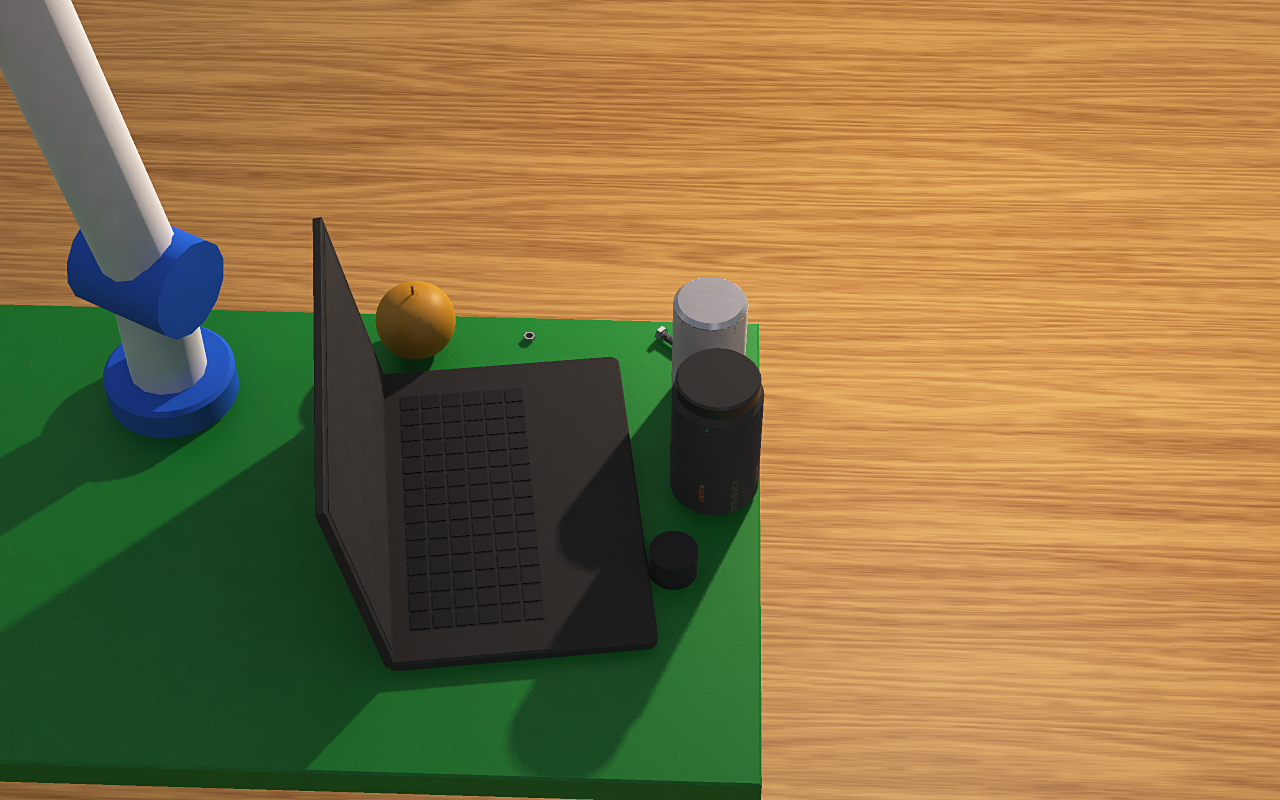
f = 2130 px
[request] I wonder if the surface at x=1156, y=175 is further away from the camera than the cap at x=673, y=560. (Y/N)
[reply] Y.
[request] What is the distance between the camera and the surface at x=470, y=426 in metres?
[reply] 1.91 m.
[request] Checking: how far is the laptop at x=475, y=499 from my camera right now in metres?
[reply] 1.86 m.
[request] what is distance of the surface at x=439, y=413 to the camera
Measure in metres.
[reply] 1.92 m.
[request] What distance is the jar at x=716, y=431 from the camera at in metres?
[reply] 1.77 m.
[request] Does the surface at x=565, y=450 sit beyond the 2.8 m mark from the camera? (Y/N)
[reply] N.
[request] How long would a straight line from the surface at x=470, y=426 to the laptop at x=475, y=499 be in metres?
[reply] 0.09 m.
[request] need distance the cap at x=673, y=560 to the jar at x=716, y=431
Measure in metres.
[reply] 0.12 m.
